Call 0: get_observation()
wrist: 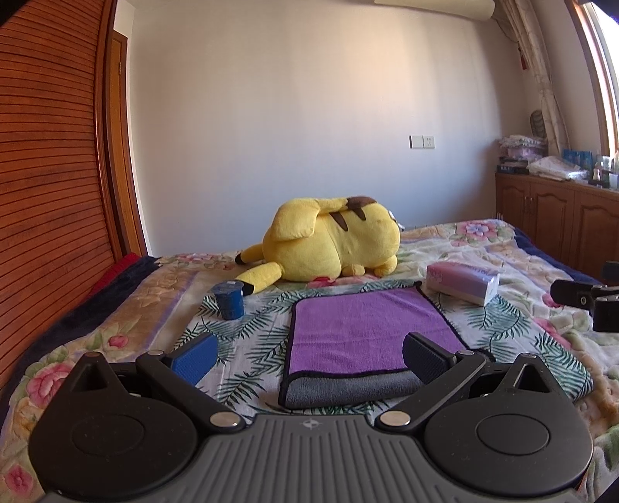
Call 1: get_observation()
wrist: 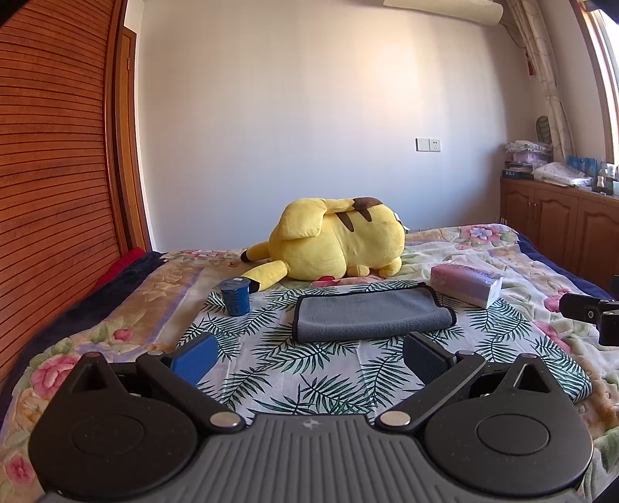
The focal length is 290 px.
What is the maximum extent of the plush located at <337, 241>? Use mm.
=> ~379 mm.
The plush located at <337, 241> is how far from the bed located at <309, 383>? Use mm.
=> ~453 mm.
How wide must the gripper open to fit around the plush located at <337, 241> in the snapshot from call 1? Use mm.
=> ~207 mm.
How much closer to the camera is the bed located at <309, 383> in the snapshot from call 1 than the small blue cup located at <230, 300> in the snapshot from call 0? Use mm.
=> 173 mm.
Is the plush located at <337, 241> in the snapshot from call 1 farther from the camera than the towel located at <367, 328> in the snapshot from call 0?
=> Yep.
